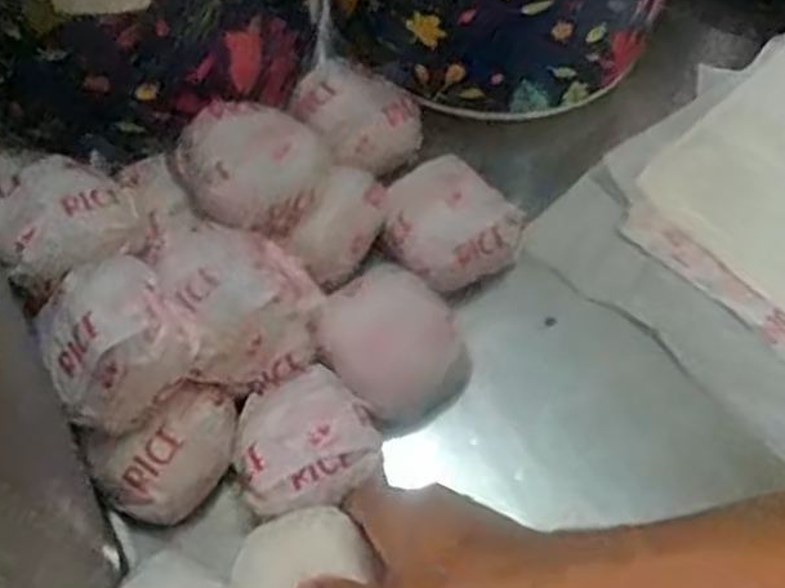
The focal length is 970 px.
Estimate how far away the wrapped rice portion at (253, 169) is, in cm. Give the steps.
Opposite edges: (183, 129), (309, 203)
Physical span ≈ 8.9 cm
Span in pixels = √((309 - 183)² + (203 - 129)²) = 146 px
Depth = focal length · physical span / span in pixels = 970 · 8.9 / 146 = 59.1 cm
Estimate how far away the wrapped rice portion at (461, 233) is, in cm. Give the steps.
Opposite edges: (394, 180), (501, 272)
Physical span ≈ 9.1 cm
Span in pixels = √((501 - 394)² + (272 - 180)²) = 141 px
Depth = focal length · physical span / span in pixels = 970 · 9.1 / 141 = 62.6 cm
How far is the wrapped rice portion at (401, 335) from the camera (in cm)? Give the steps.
Opposite edges: (342, 287), (447, 401)
Physical span ≈ 9.5 cm
Span in pixels = √((447 - 342)² + (401 - 287)²) = 155 px
Depth = focal length · physical span / span in pixels = 970 · 9.5 / 155 = 59.5 cm
